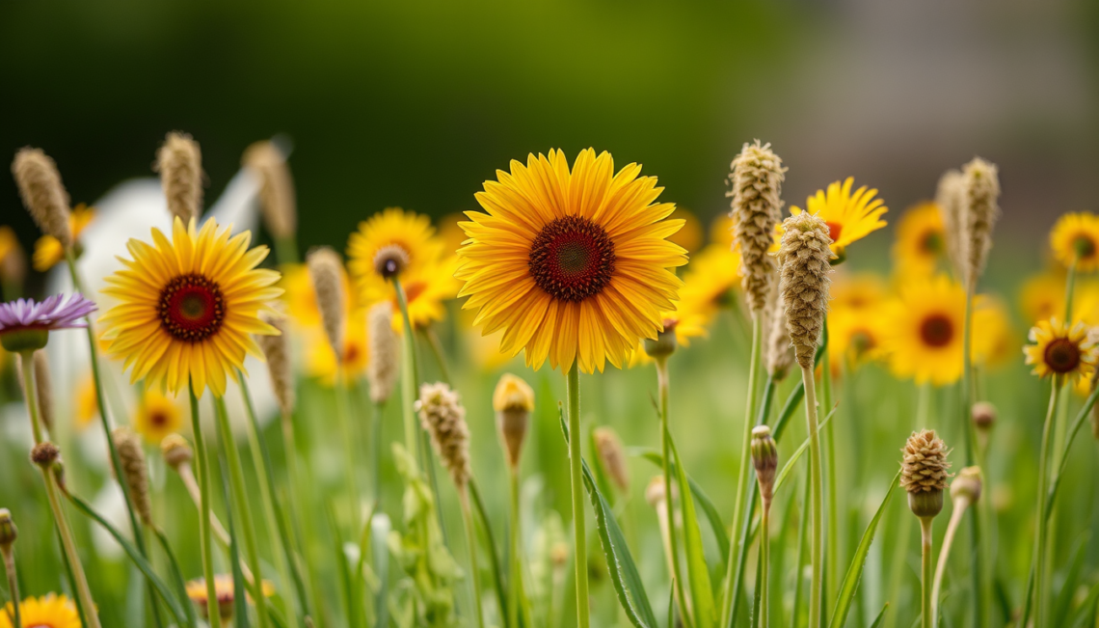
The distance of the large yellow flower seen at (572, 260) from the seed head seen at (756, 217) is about 6.3 centimeters.
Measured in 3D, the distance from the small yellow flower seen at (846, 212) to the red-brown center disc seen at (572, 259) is 10.8 centimeters.
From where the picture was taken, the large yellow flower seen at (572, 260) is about 32.7 centimeters away.
